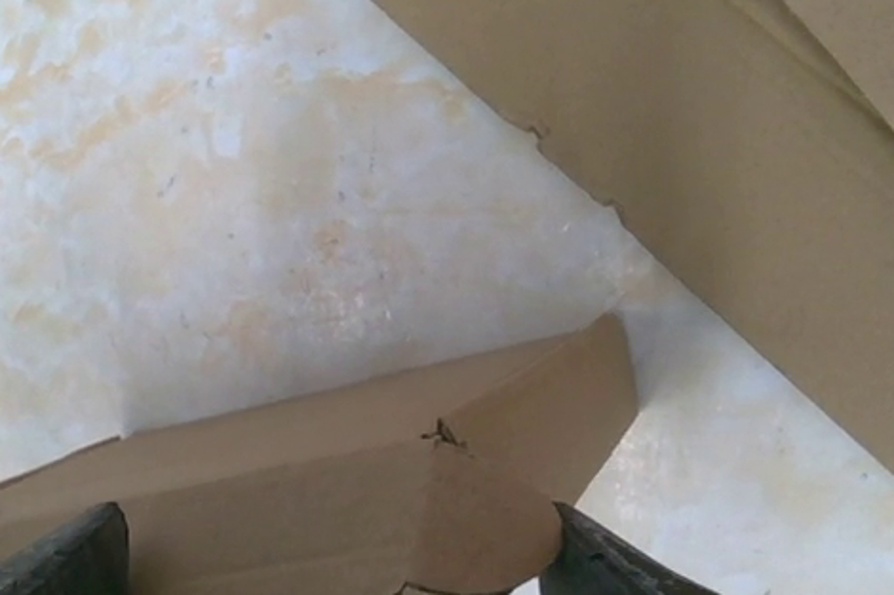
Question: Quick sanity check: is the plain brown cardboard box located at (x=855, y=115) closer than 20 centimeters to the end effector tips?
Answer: yes

